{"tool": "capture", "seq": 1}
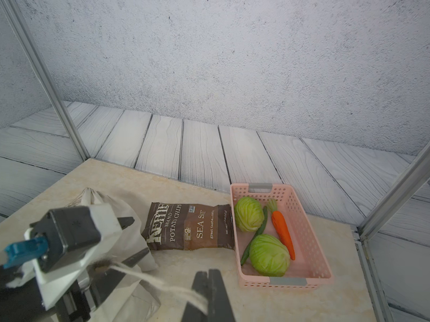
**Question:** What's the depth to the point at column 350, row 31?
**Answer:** roughly 603 mm

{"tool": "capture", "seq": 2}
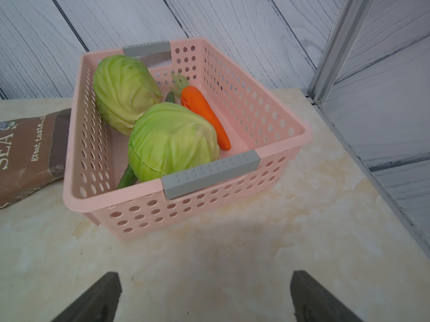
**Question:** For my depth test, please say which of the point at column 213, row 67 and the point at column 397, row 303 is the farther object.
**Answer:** the point at column 213, row 67

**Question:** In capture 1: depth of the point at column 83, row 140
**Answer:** roughly 841 mm

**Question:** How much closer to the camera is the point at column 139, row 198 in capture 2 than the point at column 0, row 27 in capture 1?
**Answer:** 503 mm

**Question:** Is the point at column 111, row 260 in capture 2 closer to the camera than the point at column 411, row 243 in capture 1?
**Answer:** yes

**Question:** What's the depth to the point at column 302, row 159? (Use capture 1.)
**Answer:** roughly 759 mm

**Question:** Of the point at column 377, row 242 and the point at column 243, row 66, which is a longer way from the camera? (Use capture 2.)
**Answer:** the point at column 243, row 66

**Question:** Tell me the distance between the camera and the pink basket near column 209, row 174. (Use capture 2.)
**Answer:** roughly 132 mm

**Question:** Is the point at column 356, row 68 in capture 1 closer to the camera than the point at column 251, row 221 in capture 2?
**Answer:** no

